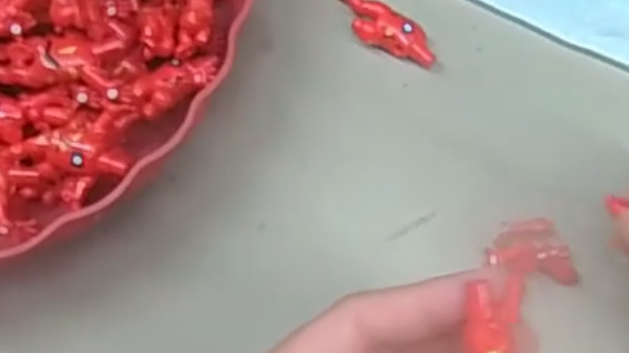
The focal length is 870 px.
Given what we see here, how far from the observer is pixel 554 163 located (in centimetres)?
34.6

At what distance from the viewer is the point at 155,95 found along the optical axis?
352mm

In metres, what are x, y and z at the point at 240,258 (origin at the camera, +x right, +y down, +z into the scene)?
(-0.029, 0.032, 0.349)

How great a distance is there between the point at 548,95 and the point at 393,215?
0.273ft

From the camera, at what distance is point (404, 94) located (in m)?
0.371

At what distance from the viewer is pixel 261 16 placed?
15.65 inches

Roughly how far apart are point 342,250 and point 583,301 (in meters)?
0.095

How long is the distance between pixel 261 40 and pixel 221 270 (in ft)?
0.356

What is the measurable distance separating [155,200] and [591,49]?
0.192m

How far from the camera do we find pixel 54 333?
1.127 ft

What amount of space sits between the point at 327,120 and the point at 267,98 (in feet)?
0.095

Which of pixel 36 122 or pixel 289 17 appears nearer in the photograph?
pixel 36 122

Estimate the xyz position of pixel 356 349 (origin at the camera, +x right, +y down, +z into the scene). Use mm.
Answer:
(12, 48, 241)

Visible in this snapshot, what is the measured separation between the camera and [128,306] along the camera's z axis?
342mm

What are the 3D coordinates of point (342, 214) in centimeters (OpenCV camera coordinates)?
(1.2, 1.5, 35.2)

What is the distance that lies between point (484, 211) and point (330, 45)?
0.337 feet

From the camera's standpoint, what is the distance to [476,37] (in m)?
0.375

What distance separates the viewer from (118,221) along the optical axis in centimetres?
35.5

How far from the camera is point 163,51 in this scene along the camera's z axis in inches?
13.88
